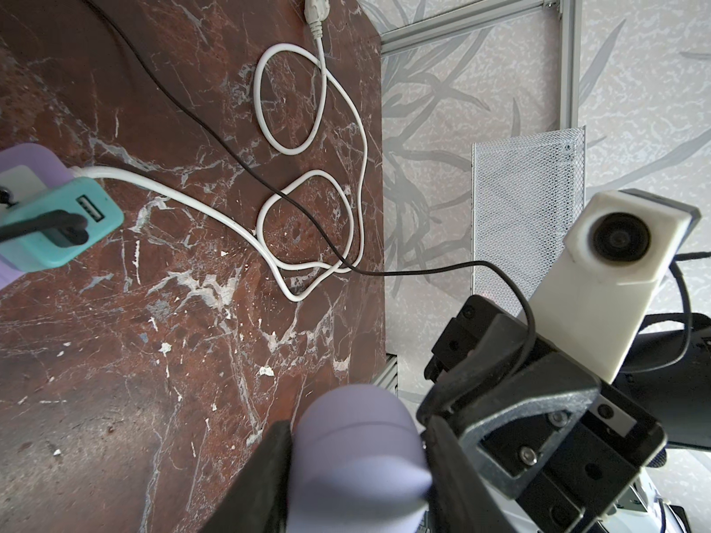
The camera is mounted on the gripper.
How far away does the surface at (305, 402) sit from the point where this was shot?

43.6 centimeters

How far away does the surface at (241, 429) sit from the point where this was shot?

33.0 centimeters

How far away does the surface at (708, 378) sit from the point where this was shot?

16.3 centimeters

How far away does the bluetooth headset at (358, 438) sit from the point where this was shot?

7.5 centimeters

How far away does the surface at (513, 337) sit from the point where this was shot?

14.0 centimeters

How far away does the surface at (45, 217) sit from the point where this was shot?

12.1 centimeters

